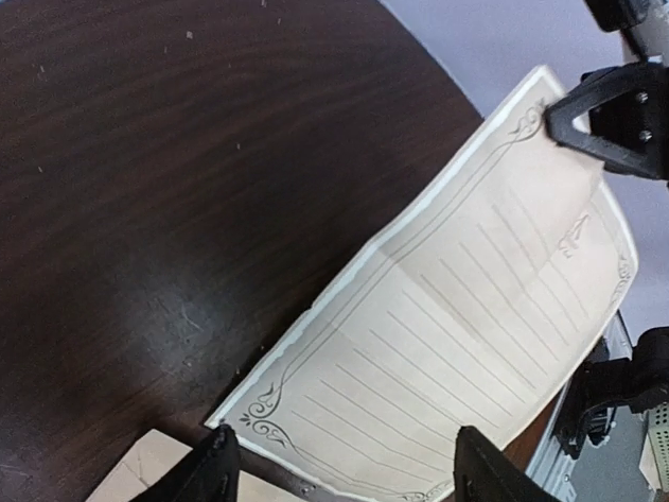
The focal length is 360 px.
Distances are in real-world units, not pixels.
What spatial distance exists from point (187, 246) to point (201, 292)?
0.031 metres

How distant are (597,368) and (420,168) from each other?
337mm

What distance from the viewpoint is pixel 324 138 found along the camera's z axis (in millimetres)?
301

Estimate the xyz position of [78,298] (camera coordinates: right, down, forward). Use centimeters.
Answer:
(-15.2, 2.7, 17.4)

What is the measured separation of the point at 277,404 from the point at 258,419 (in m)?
0.016

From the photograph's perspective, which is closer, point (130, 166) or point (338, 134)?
point (130, 166)

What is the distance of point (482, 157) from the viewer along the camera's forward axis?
0.152 m

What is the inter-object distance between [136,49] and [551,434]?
57.1 centimetres

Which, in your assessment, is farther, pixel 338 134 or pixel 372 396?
pixel 338 134

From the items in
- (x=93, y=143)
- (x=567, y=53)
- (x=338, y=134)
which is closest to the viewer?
(x=93, y=143)

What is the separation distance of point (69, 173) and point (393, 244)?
0.701 feet

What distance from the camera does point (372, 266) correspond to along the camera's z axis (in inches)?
6.41

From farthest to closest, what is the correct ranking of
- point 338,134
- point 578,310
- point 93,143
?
point 338,134
point 93,143
point 578,310

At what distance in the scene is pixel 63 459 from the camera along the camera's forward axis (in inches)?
5.43

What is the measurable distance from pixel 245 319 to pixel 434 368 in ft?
0.389

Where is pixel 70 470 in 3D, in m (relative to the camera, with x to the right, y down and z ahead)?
(-0.151, 0.122, 0.137)

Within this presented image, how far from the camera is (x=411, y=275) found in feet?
0.535

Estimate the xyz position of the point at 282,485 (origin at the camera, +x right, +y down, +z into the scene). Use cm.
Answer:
(-3.3, 14.6, 18.9)

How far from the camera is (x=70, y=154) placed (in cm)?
19.6

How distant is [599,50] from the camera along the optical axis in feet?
1.076

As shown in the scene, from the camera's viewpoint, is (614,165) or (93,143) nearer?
(614,165)

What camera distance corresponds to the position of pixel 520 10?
37.4cm

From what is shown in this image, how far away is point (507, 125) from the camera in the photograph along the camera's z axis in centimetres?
14.9
